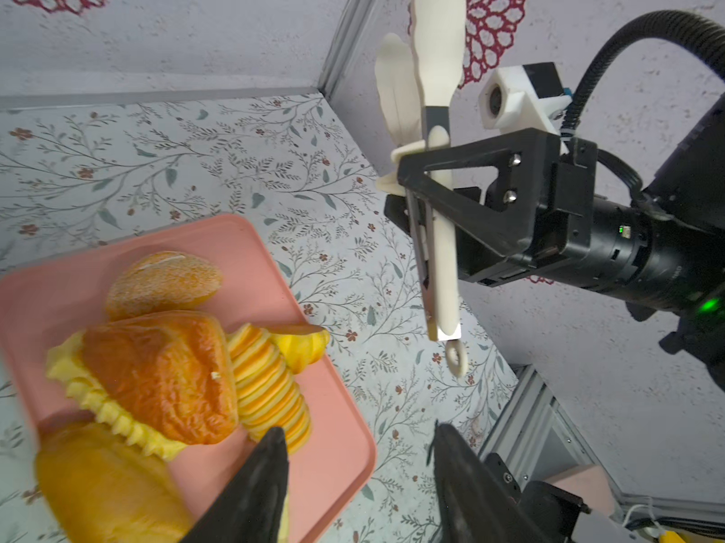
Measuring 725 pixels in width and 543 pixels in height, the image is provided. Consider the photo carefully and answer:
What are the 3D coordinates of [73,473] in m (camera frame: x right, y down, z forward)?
(-0.223, 0.147, 0.237)

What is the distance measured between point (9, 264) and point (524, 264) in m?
0.470

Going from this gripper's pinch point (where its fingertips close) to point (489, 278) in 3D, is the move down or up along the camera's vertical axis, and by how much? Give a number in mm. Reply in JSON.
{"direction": "up", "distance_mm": 46}

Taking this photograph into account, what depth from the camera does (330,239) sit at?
51.4 cm

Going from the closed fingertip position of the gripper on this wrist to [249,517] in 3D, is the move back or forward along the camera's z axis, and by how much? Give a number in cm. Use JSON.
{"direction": "back", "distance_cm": 2.3}

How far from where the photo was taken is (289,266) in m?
0.457

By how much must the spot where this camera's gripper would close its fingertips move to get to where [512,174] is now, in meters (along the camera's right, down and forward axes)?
(0.080, -0.099, 0.066)

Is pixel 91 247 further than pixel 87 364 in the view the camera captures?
Yes

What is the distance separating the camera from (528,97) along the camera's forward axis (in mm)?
197

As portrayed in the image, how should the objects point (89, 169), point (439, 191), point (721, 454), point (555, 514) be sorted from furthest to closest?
point (721, 454)
point (89, 169)
point (555, 514)
point (439, 191)

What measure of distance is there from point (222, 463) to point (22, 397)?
7.26 inches

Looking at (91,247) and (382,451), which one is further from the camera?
(382,451)

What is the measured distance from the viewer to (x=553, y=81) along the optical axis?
0.201 meters

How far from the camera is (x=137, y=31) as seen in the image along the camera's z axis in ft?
1.392

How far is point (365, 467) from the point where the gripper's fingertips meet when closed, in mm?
344

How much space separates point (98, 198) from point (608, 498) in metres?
0.928

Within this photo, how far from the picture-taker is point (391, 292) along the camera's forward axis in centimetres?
52.9

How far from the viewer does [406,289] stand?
21.60 inches

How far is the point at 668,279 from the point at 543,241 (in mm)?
75

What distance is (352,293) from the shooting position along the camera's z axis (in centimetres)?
49.1

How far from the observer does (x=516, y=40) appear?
450 millimetres

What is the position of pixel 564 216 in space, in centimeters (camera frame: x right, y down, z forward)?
(10.2, -2.6, 15.2)

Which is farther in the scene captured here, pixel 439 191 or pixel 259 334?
pixel 259 334

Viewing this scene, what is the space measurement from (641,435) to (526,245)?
642 mm

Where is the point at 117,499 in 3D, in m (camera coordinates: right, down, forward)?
(-0.192, 0.169, 0.240)

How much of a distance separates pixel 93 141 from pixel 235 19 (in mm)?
281

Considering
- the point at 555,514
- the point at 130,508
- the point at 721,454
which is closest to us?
the point at 130,508
